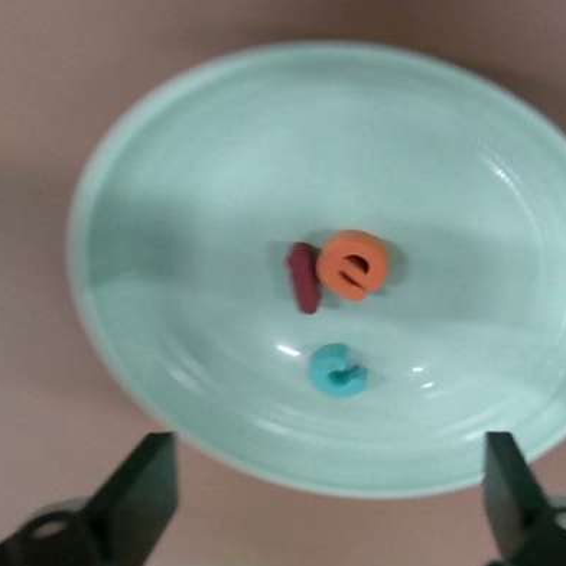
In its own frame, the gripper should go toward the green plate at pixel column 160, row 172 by six centimetres left and eight centimetres up.
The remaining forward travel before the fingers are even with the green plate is three centimetres.
